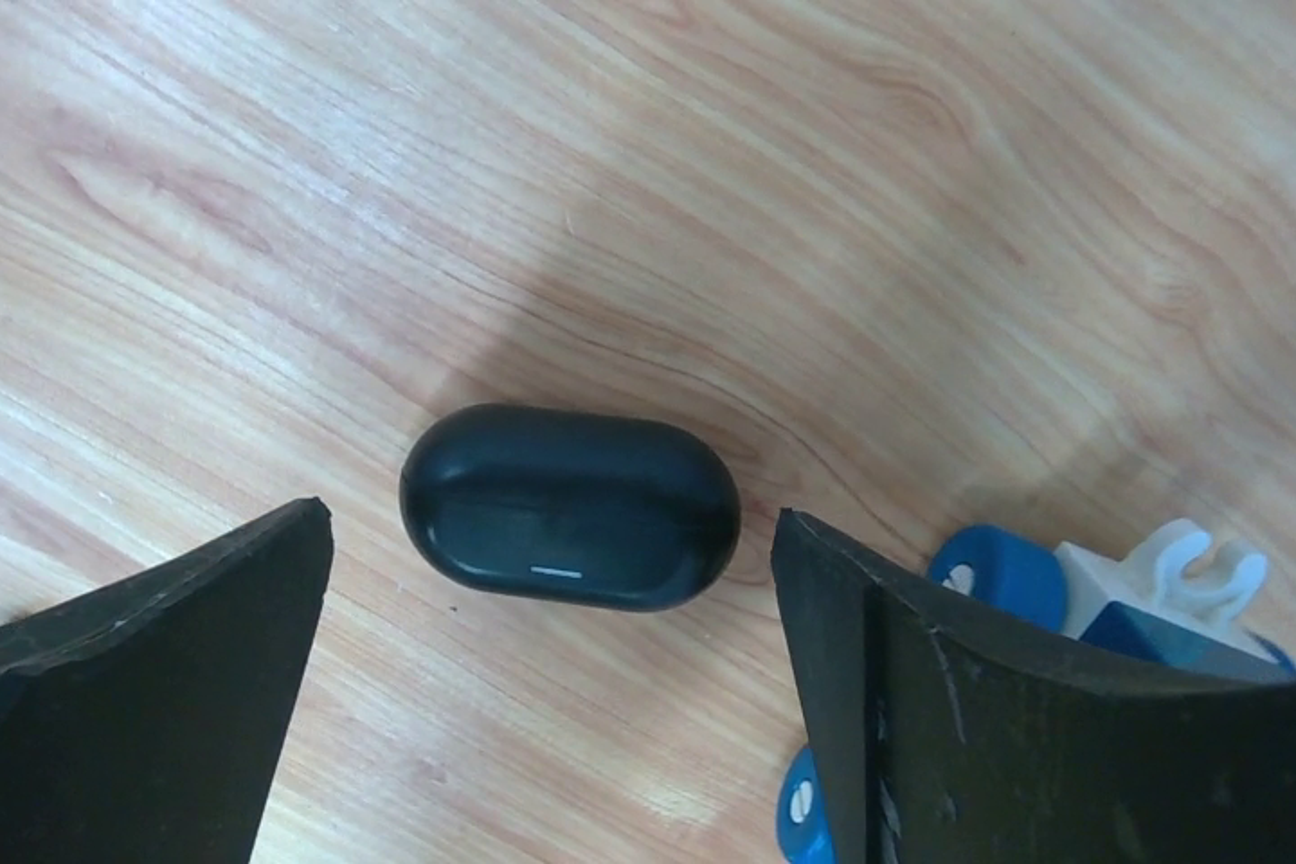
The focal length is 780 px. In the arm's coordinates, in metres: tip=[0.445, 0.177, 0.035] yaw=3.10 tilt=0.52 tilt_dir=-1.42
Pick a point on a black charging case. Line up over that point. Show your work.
Black charging case: pixel (571, 510)
Going straight down, the gripper lands at: (548, 520)
Offset right in the image ≈ 0.005 m
Offset up in the image ≈ 0.003 m
Image right, in the arm's axes = (cos(yaw), sin(yaw)) = (cos(3.10), sin(3.10)) = (-0.999, 0.042)
Image up, in the arm's axes = (-sin(yaw), cos(yaw)) = (-0.042, -0.999)
Move = offset right · image right + offset up · image up = 0.005 · (-0.999, 0.042) + 0.003 · (-0.042, -0.999) = (-0.005, -0.003) m
Target = tip + move = (0.445, 0.177) + (-0.005, -0.003) = (0.440, 0.174) m
Length of the move = √((-0.005)² + (-0.003)²) = 0.006 m
Lined up already (within 0.02 m)? 0.006 < 0.02, so yes
